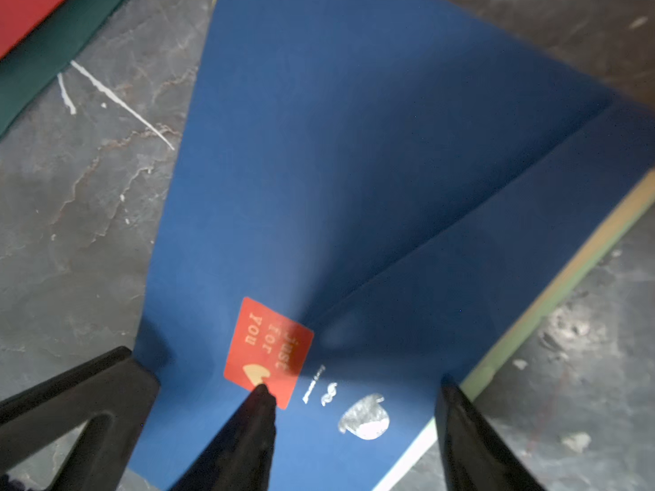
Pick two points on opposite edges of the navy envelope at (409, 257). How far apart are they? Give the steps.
Physical span ≈ 13.7 cm
Edges: (166, 201), (565, 293)
Span in pixels = √((565 - 166)² + (293 - 201)²) = 409 px
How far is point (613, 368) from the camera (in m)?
0.08
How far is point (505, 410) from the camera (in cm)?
9.2
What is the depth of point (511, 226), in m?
0.08
